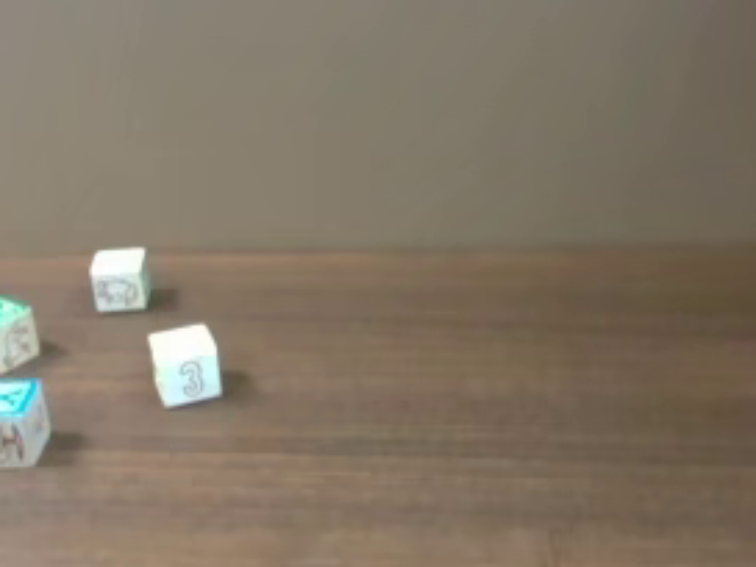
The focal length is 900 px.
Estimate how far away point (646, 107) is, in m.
0.596
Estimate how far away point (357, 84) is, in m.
0.593
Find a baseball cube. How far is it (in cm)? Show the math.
Pixel: (9, 407)
Opposite edges: (5, 382), (5, 468)
Span in pixels = 468 - 382 = 86 px
True span: about 4.0 cm
Distance = focal length * true span / span in pixels = 900 * 4.0 / 86 = 41.9 cm
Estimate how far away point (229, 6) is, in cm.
57.3
